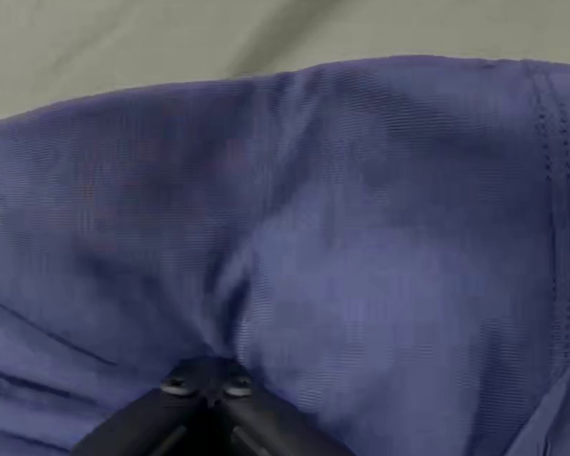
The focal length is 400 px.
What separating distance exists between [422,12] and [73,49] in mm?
220

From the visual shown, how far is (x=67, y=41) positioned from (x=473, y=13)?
0.836 ft

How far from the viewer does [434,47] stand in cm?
12.5

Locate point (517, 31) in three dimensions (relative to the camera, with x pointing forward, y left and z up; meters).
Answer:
(0.115, -0.083, 0.063)

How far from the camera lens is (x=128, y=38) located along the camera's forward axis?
7.89 inches

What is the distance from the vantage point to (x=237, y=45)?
0.527ft

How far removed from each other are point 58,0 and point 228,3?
0.214m

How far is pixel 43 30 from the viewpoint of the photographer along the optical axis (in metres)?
0.265

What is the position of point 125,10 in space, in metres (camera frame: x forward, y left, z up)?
(0.213, 0.096, 0.136)

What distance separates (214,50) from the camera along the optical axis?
0.166 meters

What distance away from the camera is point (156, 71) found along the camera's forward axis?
0.178 m

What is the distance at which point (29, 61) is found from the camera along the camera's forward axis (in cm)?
25.5

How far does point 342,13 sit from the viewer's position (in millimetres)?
144

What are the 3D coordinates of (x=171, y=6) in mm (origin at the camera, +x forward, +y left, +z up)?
(193, 59, 123)

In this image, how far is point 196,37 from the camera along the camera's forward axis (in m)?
0.174
